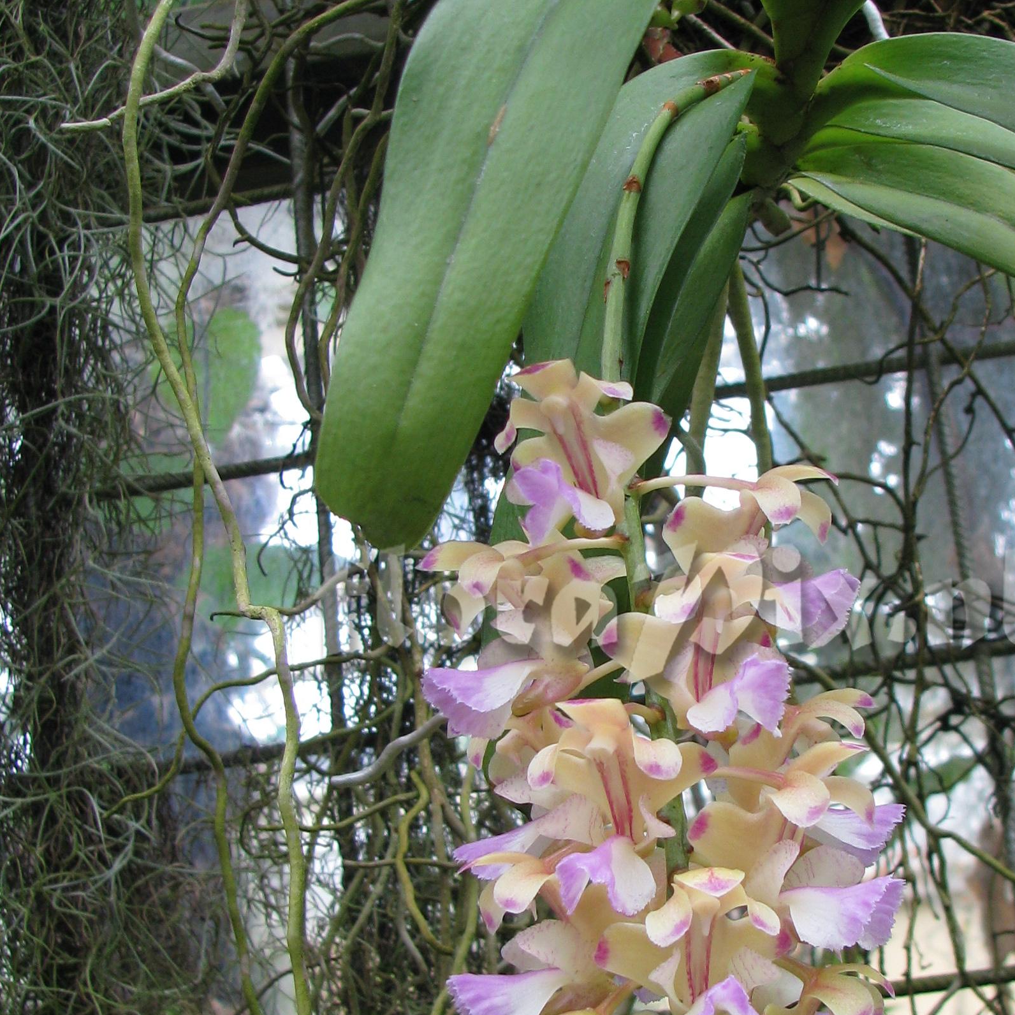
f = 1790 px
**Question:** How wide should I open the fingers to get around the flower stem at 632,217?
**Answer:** The flower stem at 632,217 is roughly 0.5 cm across.

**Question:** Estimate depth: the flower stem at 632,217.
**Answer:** The depth of the flower stem at 632,217 is 50.9 cm.

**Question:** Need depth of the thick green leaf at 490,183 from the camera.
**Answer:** The range from the camera to the thick green leaf at 490,183 is 46.2 cm.

